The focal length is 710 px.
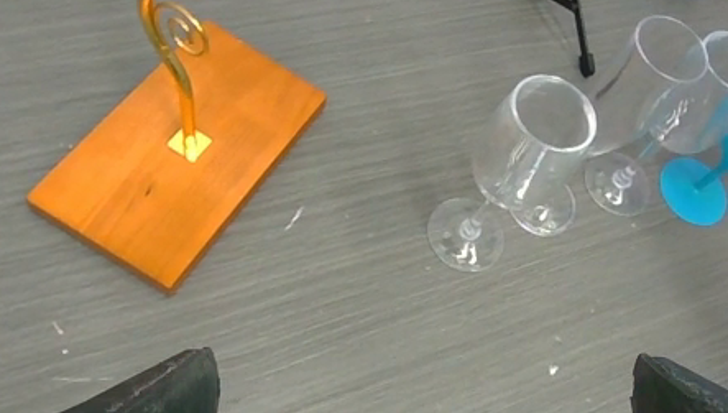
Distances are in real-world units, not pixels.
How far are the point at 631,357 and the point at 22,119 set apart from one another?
522mm

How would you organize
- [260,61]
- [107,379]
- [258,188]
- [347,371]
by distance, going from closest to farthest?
[107,379] → [347,371] → [258,188] → [260,61]

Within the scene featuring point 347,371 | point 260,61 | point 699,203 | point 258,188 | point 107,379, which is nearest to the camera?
point 107,379

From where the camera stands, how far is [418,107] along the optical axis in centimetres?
65.5

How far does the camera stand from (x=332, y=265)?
1.852 ft

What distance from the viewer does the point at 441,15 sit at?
0.71 meters

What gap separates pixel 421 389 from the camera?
1.737 feet

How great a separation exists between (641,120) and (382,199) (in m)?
0.22

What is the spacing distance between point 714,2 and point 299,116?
1.751ft

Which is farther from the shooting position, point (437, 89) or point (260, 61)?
point (437, 89)

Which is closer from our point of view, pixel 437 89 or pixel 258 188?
pixel 258 188

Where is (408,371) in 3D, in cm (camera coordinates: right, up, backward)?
(3.5, -12.6, -53.4)

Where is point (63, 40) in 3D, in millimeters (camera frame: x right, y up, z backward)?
(-241, 132, -614)

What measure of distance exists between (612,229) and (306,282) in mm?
286

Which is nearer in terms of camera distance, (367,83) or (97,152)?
(97,152)

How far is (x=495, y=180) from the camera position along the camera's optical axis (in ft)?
1.60

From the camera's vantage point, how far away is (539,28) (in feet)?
2.40

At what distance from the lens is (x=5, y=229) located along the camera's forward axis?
0.53 meters

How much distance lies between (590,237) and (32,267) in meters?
0.45

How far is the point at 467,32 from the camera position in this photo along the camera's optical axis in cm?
71.0

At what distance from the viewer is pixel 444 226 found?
60.0cm

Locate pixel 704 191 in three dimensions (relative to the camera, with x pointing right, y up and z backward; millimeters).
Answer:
(336, 15, -674)

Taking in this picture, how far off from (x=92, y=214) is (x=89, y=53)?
159mm
